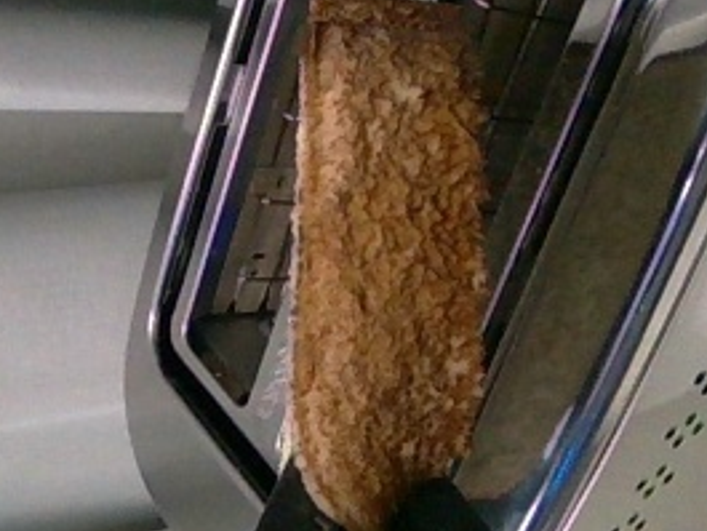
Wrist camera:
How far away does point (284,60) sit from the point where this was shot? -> Approximately 10.7in.
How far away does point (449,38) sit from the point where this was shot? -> Approximately 3.6in.
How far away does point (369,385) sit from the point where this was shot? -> Approximately 3.3in.
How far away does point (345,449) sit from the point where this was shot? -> Approximately 3.3in.
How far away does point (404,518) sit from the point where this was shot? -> Approximately 3.3in.
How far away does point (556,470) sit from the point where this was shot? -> Approximately 8.2in.
